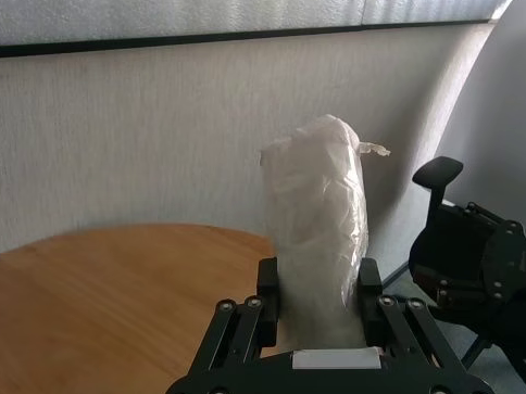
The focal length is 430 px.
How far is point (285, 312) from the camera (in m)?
0.163
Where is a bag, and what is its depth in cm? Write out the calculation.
Pixel: (315, 229)
Edge pixels: (267, 231), (367, 231)
Apparent span = 367 - 267 = 100 px
Real span ≈ 4.1 cm
Distance = focal length · real span / apparent span = 430 · 4.1 / 100 = 17.6 cm
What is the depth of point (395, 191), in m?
1.348
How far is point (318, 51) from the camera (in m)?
0.780
